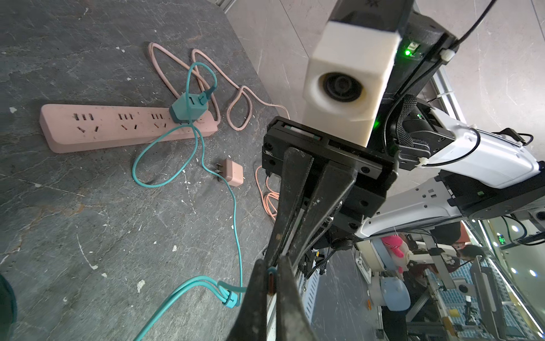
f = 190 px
From the teal charger located at (188, 108), the jaws are off to the right as seen in the photo.
Seen from the camera, the offset of the teal charger located at (188, 108) from the pink power strip located at (117, 129) is 66 mm right, 37 mm up and 49 mm forward.
